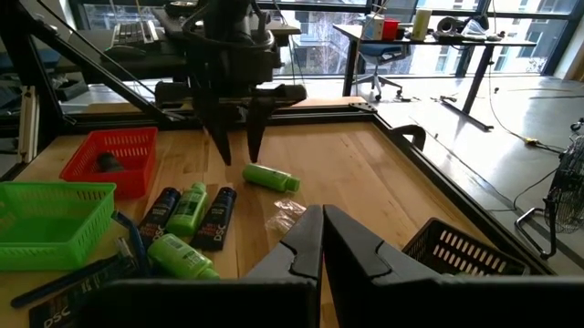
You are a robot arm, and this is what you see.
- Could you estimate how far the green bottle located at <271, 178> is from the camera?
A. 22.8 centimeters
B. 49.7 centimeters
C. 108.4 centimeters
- B.
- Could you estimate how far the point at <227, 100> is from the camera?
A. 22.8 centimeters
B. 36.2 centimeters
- B.
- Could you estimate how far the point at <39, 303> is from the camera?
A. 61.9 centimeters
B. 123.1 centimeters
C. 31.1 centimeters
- C.
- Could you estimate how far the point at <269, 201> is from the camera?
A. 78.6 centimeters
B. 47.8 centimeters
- B.
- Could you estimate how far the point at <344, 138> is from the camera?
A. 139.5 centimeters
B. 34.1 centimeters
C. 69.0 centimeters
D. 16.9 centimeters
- C.
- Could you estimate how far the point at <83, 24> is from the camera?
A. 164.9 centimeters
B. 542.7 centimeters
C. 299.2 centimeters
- C.
